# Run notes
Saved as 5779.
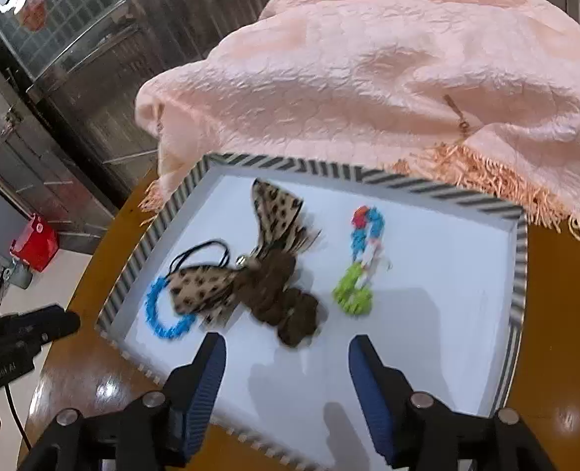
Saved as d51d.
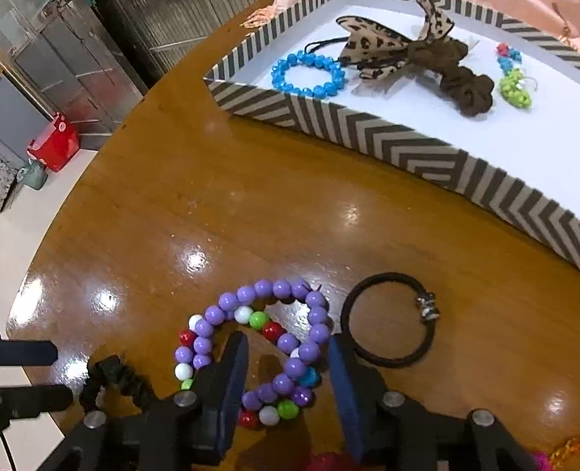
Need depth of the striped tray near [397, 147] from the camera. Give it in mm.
150 mm, roughly.
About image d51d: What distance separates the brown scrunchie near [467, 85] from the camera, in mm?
About 163 mm from the camera.
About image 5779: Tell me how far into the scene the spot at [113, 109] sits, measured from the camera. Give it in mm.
That's 838 mm.
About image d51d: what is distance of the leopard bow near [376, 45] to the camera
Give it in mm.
The depth is 173 mm.
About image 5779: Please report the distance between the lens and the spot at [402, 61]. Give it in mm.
About 269 mm from the camera.
